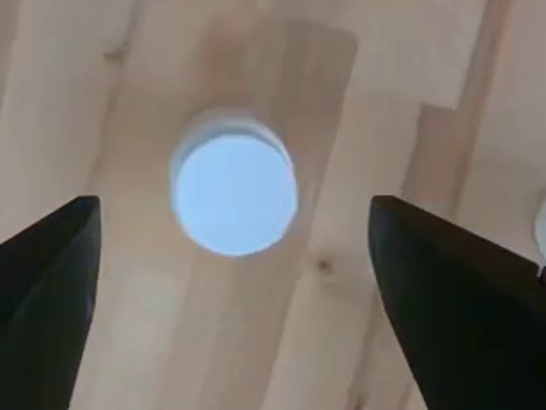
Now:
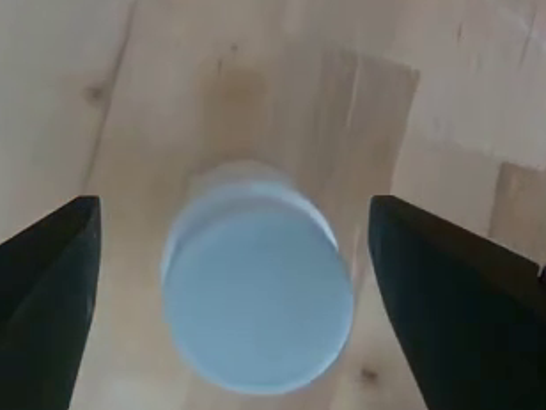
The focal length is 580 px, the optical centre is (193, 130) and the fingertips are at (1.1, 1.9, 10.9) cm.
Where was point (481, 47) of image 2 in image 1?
[407, 15]
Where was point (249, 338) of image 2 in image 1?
[234, 218]
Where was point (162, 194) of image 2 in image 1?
[165, 130]
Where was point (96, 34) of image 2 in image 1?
[113, 10]
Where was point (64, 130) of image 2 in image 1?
[90, 85]
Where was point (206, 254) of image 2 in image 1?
[200, 171]
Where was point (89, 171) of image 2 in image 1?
[109, 115]
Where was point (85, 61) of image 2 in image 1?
[105, 32]
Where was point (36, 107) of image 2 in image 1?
[68, 68]
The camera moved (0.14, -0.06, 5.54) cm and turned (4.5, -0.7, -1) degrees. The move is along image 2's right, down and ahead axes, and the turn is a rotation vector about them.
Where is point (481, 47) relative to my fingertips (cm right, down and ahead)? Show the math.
Same point in image 1: (407, 15)
Lens distortion: small
With the camera's turn undone = (407, 15) rotated by (-4.5, 0.7, 1) degrees = (414, 65)
Disparity in x = 414 - 481 = -67 px
Pixels from centre = 414 - 193 = 221 px
Depth = (focal length * move right - pixels from centre * move ahead) / disparity = (580 * 0.14 - 221 * 5.54) / (-67) = (81.2 - 1224.34) / (-67) = -1143.14 / (-67) = 17.1 cm
Right of the camera = (x - centre x) * depth / focal length = (481 - 193) * 17.1 / 580 = 8.5 cm
Down from the camera = (y - centre y) * depth / focal length = (47 - 130) * 17.1 / 580 = -2.4 cm
Offset = (right, down, depth) - fingertips = (8.5, -2.4, 17.1) - (1.1, 1.9, 10.9) = (7.4, -4.3, 6.2) cm
If I closed now, would that point be between the fingertips? no
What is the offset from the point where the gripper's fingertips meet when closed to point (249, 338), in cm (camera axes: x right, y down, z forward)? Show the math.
Same point in image 1: (234, 218)
Lens distortion: small
With the camera's turn undone = (234, 218) rotated by (-4.5, 0.7, 1) degrees = (240, 266)
Disparity in y = 266 - 338 = -72 px
Pixels from centre = 266 - 130 = 136 px
Depth = (focal length * move down - pixels from centre * move ahead) / disparity = (580 * (-0.06) - 136 * 5.54) / (-72) = (-34.8 - 753.44) / (-72) = -788.24 / (-72) = 10.9 cm
Right of the camera = (x - centre x) * depth / focal length = (249 - 193) * 10.9 / 580 = 1.1 cm
Down from the camera = (y - centre y) * depth / focal length = (338 - 130) * 10.9 / 580 = 3.9 cm
Offset = (right, down, depth) - fingertips = (1.1, 3.9, 10.9) - (1.1, 1.9, 10.9) = (0.0, 2.0, 0.0) cm
If I closed now, would that point be between the fingertips? no
